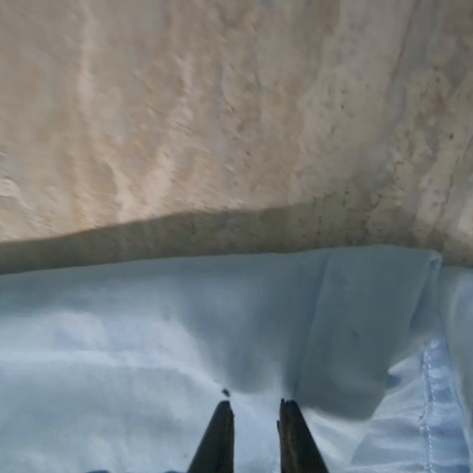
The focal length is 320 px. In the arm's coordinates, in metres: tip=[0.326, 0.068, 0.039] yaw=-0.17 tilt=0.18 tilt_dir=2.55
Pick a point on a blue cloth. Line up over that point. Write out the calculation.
Blue cloth: at (21, 397)
Spot straight below the gripper: (256, 387)
Error right in the picture ≈ -0.098 m
Error up in the picture ≈ -0.023 m
Picture right, in the arm's axes = (cos(yaw), sin(yaw)) = (cos(-0.17), sin(-0.17)) = (0.986, -0.169)
Picture up, in the arm's axes = (-sin(yaw), cos(yaw)) = (0.169, 0.986)
Move = error right * picture right + error up * picture up = -0.098 * (0.986, -0.169) + (-0.023) * (0.169, 0.986) = (-0.101, -0.006) m
Goal = tip + move = (0.326, 0.068) + (-0.101, -0.006) = (0.225, 0.062) m
Length of the move = sqrt((-0.101)^2 + (-0.006)^2) = 0.101 m
Lined up before moving (within 0.02 m)? 0.101 >= 0.02, so no
